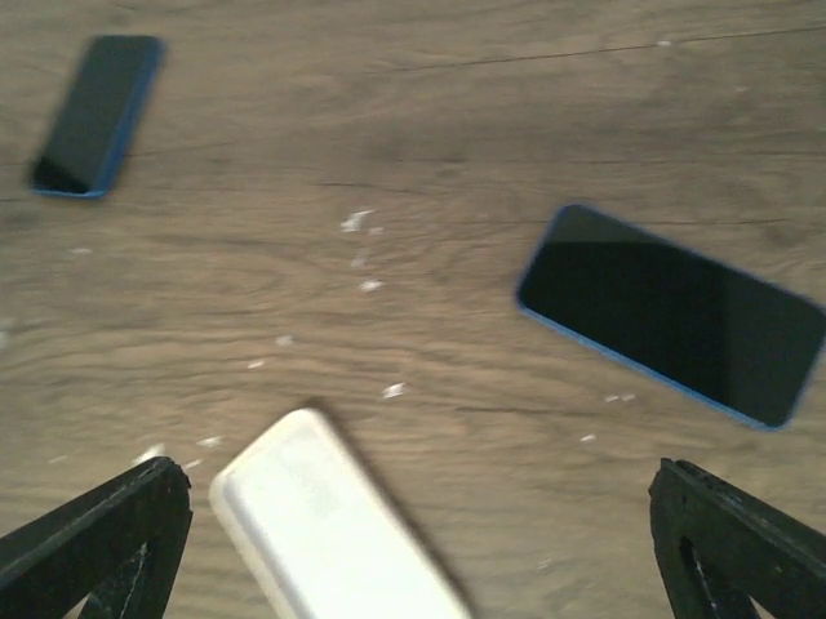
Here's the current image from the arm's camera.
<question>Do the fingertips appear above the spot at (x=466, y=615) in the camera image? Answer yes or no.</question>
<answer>yes</answer>
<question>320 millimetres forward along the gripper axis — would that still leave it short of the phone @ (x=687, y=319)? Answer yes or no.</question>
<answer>no</answer>
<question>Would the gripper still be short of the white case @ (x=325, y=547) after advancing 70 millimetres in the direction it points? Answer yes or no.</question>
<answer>yes</answer>
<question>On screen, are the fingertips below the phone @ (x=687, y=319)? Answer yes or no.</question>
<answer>yes</answer>
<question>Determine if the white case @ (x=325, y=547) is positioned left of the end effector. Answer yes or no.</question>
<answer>yes</answer>
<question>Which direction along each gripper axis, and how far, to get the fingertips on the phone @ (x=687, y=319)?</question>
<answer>right 140 millimetres; down 43 millimetres; forward 164 millimetres</answer>
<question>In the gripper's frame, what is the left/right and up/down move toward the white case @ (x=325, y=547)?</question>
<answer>left 49 millimetres; down 161 millimetres</answer>
